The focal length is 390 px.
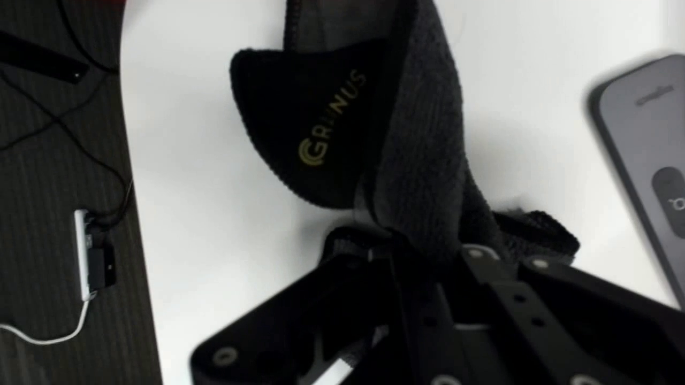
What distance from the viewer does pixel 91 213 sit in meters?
1.01

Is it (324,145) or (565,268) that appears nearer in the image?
(565,268)

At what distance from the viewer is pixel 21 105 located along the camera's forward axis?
1011 millimetres

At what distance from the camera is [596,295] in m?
0.10

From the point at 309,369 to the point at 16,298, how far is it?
1.30m

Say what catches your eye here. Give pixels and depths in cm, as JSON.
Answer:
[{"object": "dark cloth", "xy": [422, 134], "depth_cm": 11.3}, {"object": "white table", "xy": [182, 177], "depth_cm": 19.1}, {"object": "grey remote", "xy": [641, 139], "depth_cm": 17.1}]

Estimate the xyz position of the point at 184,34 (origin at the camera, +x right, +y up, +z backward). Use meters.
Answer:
(-0.076, 0.076, -0.186)

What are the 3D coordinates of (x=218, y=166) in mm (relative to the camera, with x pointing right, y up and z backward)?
(-61, 13, -189)

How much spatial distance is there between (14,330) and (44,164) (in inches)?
17.75

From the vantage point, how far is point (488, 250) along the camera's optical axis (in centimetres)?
13.2

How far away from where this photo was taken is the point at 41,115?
1008mm

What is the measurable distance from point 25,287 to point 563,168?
1.30 meters

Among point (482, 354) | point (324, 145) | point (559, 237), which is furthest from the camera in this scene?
point (559, 237)

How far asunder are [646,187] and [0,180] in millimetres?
1342

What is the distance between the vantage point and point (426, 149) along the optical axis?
4.48 inches

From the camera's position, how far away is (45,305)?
1.04 m

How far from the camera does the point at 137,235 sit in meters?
1.01

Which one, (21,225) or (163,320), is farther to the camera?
(21,225)
